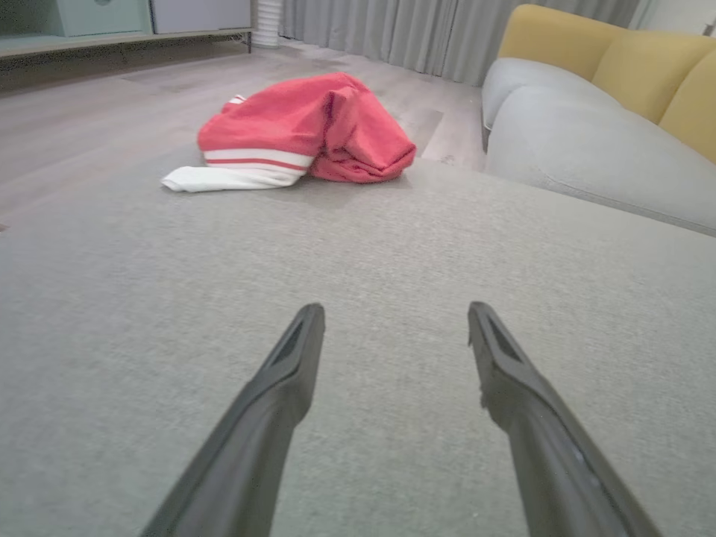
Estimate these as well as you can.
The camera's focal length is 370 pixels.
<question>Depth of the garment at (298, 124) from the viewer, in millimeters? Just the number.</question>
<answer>312</answer>
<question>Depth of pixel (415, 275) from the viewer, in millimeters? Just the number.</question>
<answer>245</answer>
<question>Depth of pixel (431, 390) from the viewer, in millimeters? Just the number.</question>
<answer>181</answer>
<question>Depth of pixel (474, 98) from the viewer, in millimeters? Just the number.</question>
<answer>2769</answer>
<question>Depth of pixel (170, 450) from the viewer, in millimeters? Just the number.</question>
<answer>157</answer>
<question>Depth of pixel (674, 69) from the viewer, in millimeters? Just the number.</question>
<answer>1296</answer>
